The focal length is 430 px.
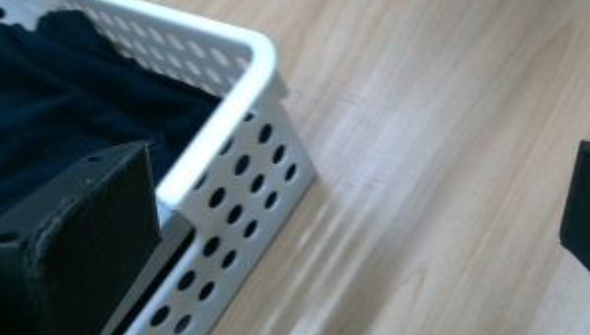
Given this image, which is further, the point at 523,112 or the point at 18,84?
the point at 18,84

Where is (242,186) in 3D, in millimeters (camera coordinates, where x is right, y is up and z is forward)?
(-20, -7, 168)

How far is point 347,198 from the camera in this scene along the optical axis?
202 millimetres

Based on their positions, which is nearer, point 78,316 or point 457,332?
point 78,316

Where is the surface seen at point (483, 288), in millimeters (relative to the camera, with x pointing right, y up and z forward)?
(72, -46, 162)

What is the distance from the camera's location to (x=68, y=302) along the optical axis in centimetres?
6.4

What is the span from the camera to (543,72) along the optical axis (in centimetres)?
19.8

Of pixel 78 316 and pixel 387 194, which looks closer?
pixel 78 316

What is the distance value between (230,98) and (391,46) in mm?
135

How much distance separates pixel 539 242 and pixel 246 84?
0.126 meters

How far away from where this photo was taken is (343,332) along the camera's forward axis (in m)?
0.172

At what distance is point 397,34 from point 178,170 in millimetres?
166

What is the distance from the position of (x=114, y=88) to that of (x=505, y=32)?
0.204 meters

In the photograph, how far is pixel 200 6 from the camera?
332mm

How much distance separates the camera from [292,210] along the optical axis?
0.687 ft

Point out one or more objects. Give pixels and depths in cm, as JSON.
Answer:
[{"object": "dark cloth", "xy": [10, 130], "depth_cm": 22.7}]

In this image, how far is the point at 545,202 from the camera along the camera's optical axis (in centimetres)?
16.9

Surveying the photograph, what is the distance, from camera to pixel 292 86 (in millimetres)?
252
